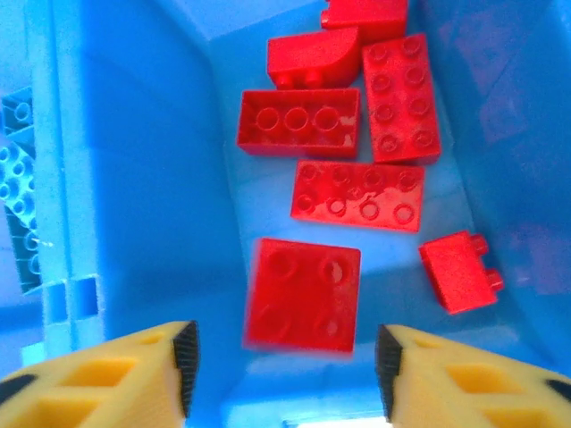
Guess how far the spot at pixel (x=516, y=407) is from the lens. Tell me briefly. About 5.7 cm from the camera.
Depth reading at the spot at pixel (x=505, y=303)? Tell me briefly. It's about 15.7 cm away.
Tell me if the spot at pixel (x=241, y=125) is beyond 50 cm from the camera. nope
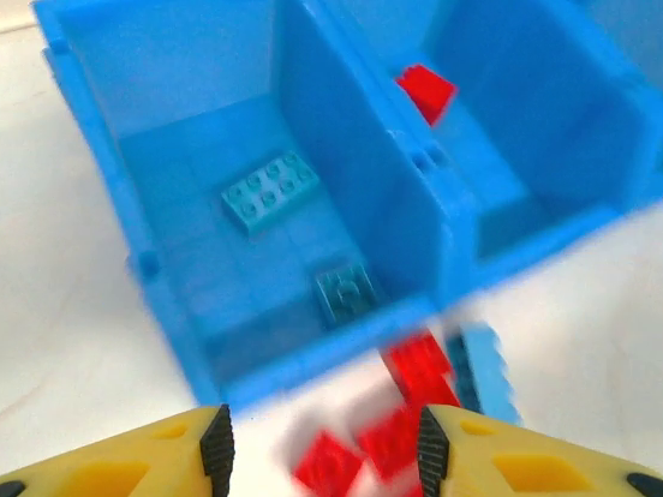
Guess how far the spot at pixel (x=568, y=364) is from the lens. Tell me briefly. About 33.2 cm from the camera.
Depth reading at the spot at pixel (x=445, y=227)? Tell me briefly. It's about 24.0 cm away.
Tell me if the spot at pixel (x=222, y=71) is beyond 60 cm from the camera. nope
